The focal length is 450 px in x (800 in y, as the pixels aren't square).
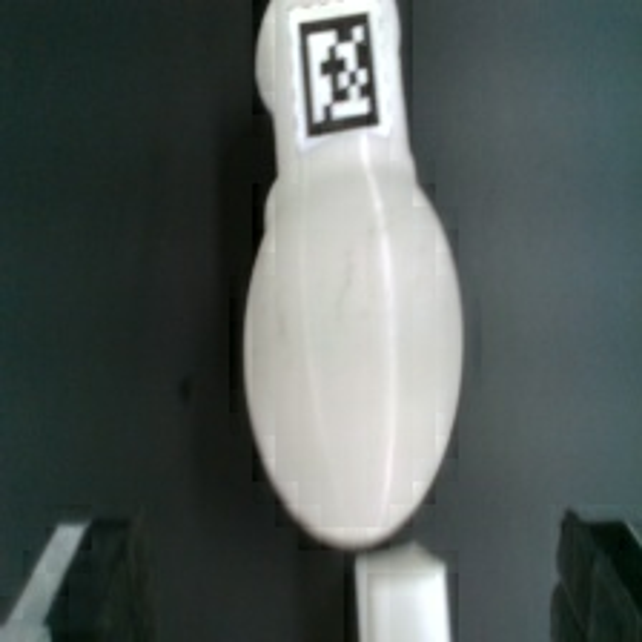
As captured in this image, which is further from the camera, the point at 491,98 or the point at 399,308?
the point at 491,98

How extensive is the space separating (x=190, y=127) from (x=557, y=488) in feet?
0.49

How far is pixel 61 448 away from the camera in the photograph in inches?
5.80

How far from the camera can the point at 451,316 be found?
112 mm

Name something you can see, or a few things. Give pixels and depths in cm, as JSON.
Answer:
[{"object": "black-and-white square tag", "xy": [345, 73], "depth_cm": 12.1}]

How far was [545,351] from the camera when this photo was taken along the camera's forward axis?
0.540 ft

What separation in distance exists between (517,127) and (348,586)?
0.371 ft

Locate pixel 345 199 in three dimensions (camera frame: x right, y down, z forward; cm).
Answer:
(0.5, -1.6, 10.8)

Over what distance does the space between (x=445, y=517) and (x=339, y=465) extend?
65 millimetres

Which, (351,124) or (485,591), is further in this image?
(485,591)

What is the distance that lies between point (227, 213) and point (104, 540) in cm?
9.2

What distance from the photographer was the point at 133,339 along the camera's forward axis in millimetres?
152

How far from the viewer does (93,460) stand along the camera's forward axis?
14.8 centimetres

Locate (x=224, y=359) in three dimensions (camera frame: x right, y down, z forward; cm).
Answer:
(-3.4, 0.8, 15.4)

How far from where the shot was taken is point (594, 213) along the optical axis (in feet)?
0.56

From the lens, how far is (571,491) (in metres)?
0.16

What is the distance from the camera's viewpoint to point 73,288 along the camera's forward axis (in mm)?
152

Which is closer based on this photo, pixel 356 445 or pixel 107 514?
pixel 356 445
